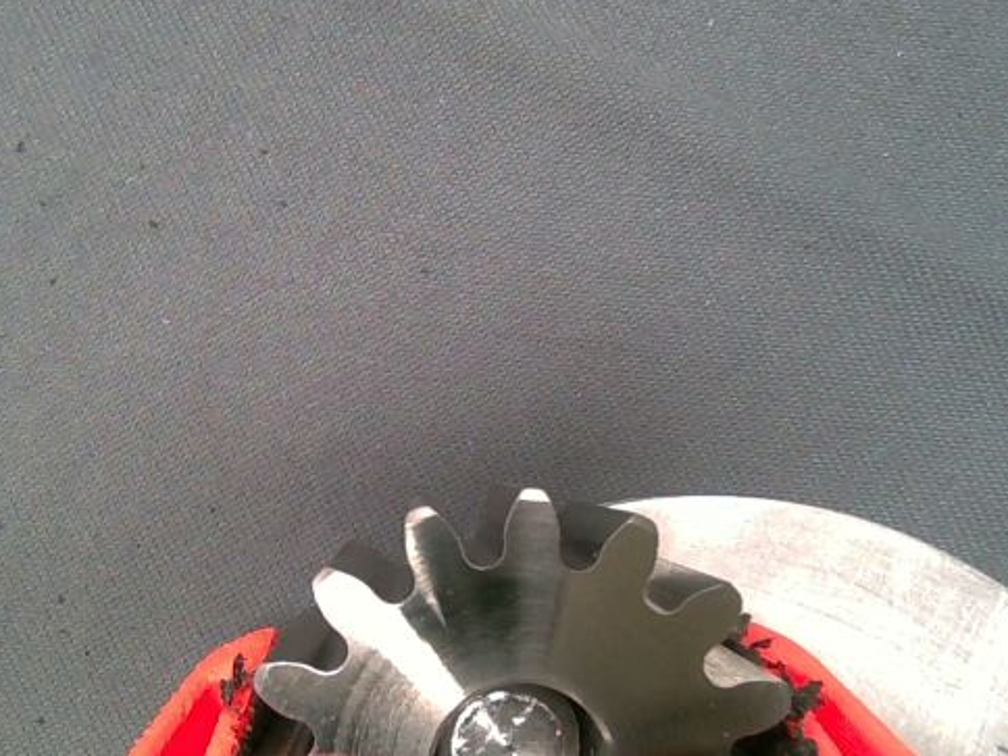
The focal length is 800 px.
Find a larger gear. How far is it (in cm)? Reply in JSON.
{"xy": [538, 642], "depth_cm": 7.1}
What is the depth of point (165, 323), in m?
0.11
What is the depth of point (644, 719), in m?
0.07
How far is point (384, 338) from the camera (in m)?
0.11
